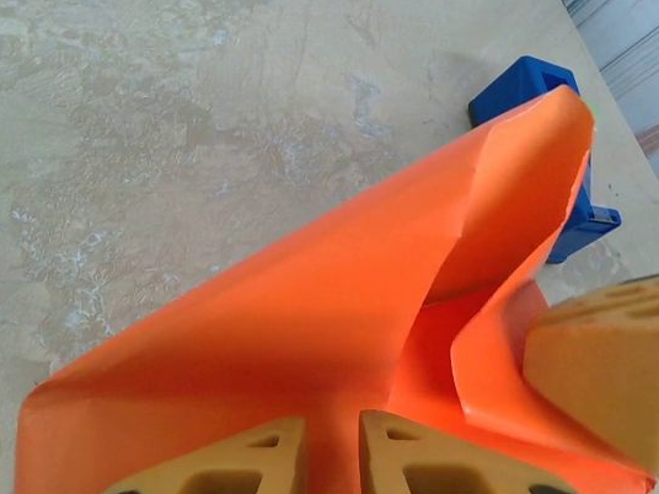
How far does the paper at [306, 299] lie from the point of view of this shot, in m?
Around 0.08 m.
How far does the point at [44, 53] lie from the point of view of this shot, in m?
Around 0.27 m.
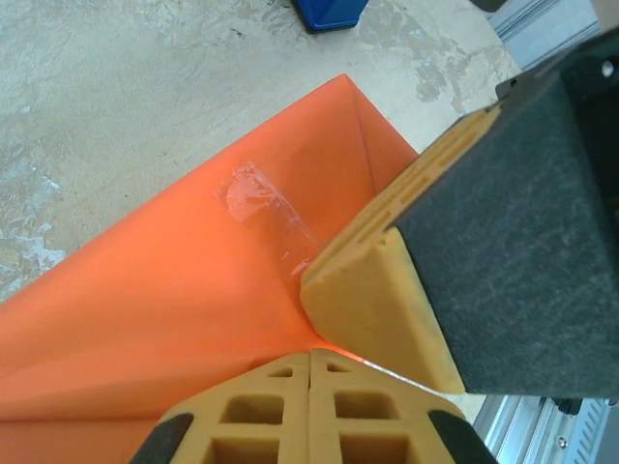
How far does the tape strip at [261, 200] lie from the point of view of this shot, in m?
Around 0.10 m.
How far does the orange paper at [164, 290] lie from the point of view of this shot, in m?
Around 0.08 m.
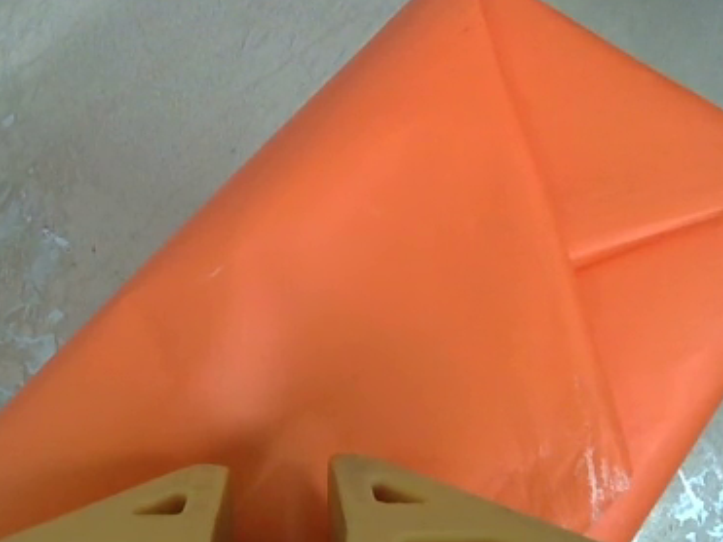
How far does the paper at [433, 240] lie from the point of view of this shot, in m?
Around 0.10 m.
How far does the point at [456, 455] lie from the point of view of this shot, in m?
Around 0.10 m.
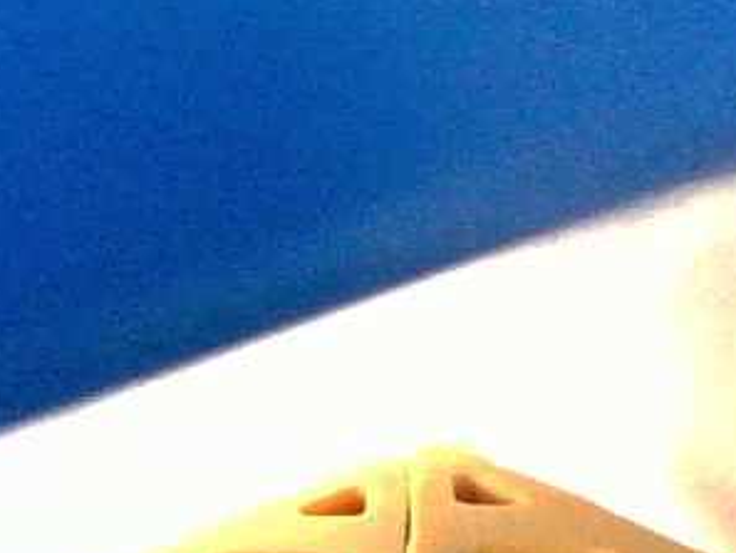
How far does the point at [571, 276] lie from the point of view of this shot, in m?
Around 0.10 m.
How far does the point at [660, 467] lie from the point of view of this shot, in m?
Around 0.10 m.
